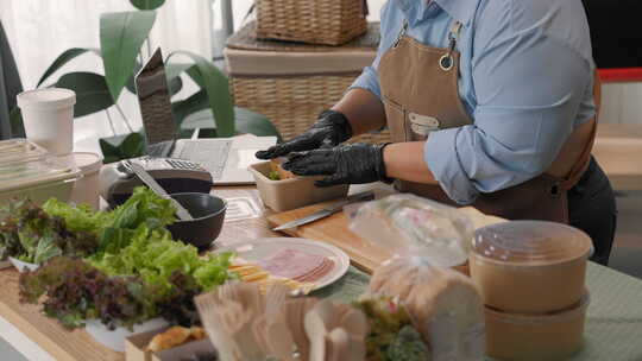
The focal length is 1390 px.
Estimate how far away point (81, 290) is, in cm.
196.3
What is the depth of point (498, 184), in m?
2.60
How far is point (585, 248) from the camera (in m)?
1.99
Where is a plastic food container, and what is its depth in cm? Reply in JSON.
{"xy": [530, 265], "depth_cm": 195.3}
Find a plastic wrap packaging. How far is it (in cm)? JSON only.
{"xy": [415, 228], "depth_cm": 191.9}
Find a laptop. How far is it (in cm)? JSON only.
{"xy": [192, 150], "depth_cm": 300.3}
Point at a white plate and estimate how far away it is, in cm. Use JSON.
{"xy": [297, 245], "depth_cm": 237.6}
